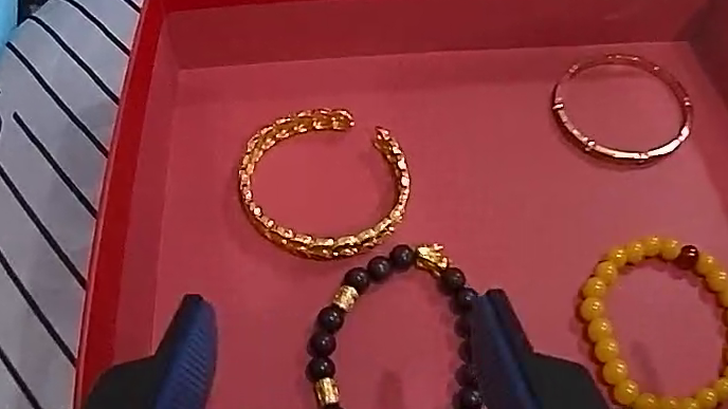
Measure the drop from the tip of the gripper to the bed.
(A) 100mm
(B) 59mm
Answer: (B) 59mm
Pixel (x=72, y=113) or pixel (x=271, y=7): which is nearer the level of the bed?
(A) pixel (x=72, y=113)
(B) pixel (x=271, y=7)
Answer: (A) pixel (x=72, y=113)
